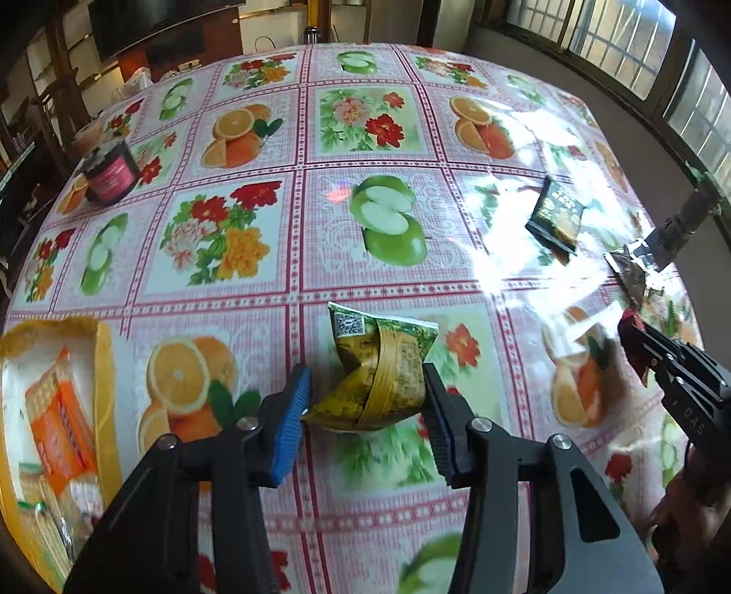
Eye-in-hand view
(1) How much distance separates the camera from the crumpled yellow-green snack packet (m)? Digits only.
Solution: 0.098
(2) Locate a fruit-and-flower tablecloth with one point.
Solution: 256,283
